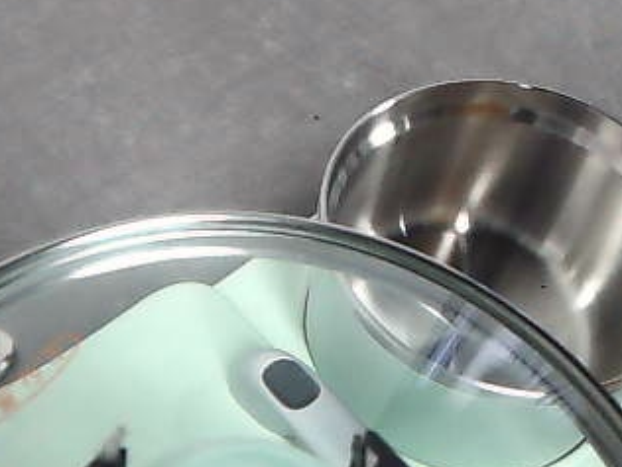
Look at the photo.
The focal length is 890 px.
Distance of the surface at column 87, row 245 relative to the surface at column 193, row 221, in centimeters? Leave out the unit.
2.2

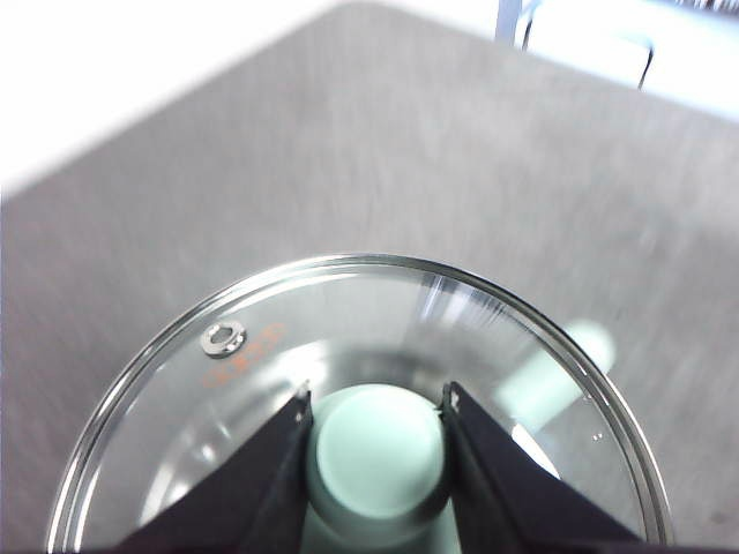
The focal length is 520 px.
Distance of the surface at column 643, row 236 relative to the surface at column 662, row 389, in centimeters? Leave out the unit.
16.5

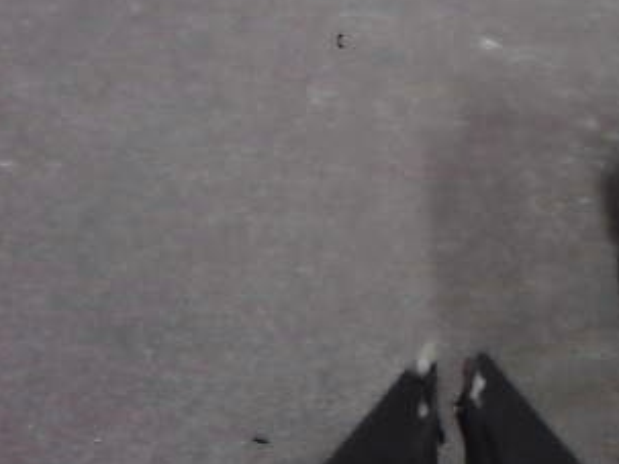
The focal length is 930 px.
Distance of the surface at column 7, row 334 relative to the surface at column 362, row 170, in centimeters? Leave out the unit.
14.0

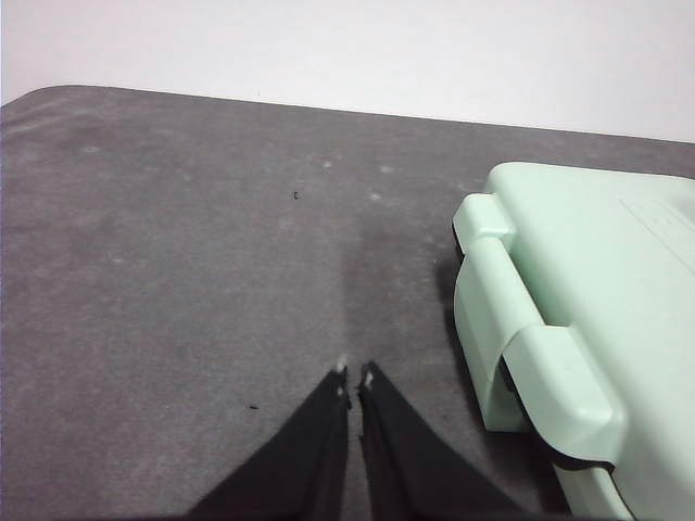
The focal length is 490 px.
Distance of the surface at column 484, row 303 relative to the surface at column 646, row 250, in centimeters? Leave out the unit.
8.7

